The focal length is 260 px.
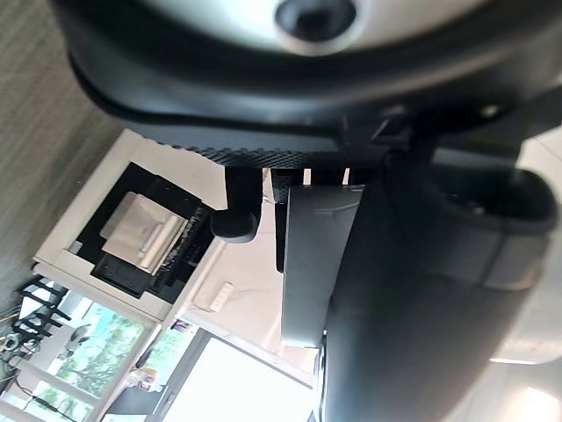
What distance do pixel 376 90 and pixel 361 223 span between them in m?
0.028

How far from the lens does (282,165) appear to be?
0.100 metres

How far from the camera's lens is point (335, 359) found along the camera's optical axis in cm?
7.3

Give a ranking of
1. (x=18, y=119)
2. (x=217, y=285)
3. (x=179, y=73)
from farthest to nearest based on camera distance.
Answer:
(x=217, y=285), (x=18, y=119), (x=179, y=73)

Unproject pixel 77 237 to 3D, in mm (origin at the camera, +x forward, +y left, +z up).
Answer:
(1213, 995, -66)

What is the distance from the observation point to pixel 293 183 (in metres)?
0.123

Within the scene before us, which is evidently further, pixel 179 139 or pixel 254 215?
pixel 254 215

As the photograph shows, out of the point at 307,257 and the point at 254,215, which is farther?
the point at 254,215

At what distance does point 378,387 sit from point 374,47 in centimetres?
6.8

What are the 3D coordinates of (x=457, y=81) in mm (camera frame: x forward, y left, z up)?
(42, -26, 23)

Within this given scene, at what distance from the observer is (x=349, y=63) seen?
0.043 meters

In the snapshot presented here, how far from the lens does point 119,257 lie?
120.7 cm

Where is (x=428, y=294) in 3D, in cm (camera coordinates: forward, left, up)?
(4.7, -2.4, -1.3)

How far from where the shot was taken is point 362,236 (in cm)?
5.9

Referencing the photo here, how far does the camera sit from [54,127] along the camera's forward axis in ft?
3.359

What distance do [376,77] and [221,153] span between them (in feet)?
0.165

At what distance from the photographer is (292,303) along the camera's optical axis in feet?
0.372

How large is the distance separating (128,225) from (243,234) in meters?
1.319

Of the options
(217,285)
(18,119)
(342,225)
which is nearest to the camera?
(342,225)

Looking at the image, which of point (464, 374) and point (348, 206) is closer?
point (464, 374)

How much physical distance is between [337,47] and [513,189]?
0.129ft

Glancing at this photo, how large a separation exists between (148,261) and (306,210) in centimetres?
131.3

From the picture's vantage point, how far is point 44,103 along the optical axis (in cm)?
94.2
